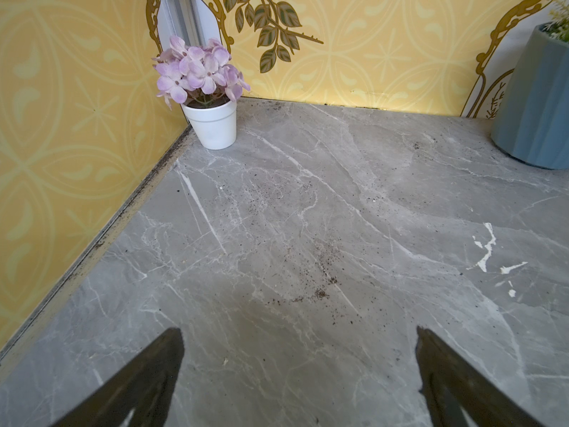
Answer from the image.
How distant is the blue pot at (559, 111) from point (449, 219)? That's roughly 16.0 centimeters.
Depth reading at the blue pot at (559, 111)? The camera is 23.8 centimeters from the blue pot at (559, 111).
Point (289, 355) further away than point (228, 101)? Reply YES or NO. NO
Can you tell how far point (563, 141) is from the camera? That's 25.1 centimeters.
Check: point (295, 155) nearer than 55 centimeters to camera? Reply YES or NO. YES
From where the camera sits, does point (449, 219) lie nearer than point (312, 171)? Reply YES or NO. YES
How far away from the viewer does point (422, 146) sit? About 32.4 centimeters from the camera.
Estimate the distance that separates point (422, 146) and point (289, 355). Close to 30.3 centimeters.
